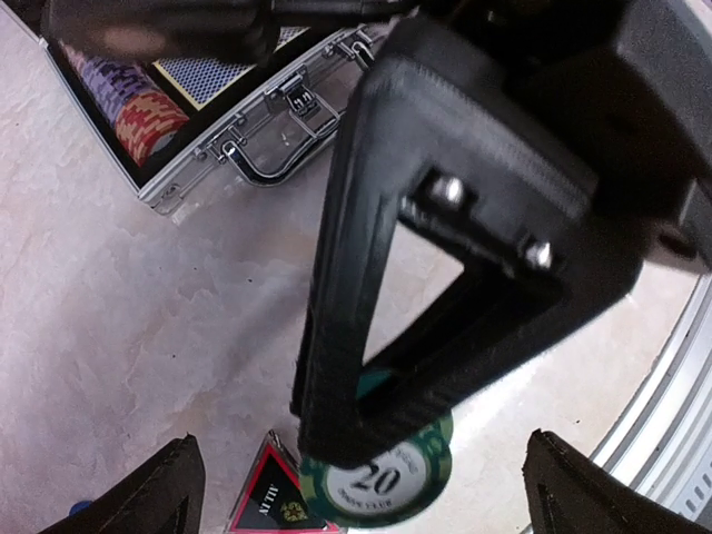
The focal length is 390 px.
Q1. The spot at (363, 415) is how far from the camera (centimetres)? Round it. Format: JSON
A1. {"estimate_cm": 8}

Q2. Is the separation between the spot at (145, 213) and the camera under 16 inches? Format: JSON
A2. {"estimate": true}

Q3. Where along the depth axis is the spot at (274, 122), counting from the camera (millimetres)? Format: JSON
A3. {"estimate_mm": 225}

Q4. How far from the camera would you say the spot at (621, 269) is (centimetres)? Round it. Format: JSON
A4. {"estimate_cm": 6}

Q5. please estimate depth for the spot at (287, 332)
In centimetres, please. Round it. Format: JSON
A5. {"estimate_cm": 20}

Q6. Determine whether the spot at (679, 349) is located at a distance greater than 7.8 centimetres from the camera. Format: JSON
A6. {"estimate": true}

